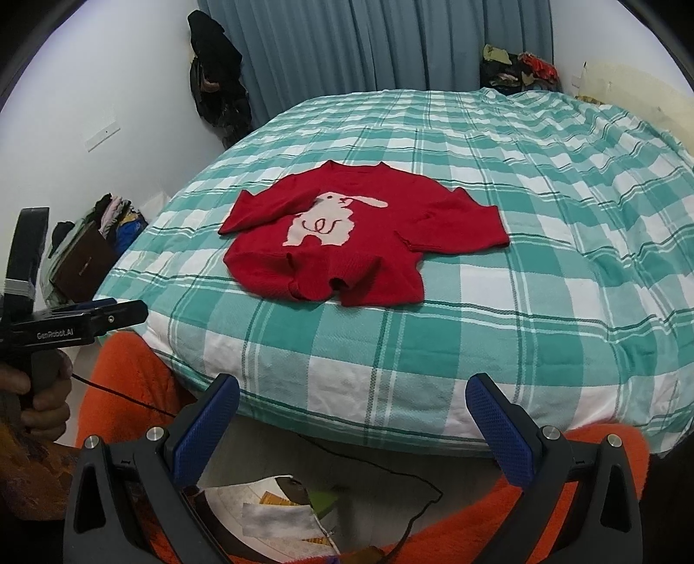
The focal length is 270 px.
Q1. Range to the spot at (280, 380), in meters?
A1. 0.317

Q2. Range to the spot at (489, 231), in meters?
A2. 0.384

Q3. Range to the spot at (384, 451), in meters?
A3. 0.630

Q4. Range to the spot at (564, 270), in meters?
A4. 0.316

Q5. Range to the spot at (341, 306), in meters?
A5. 0.334

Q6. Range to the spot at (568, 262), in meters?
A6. 0.324

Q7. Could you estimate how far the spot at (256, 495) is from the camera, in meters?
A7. 0.202

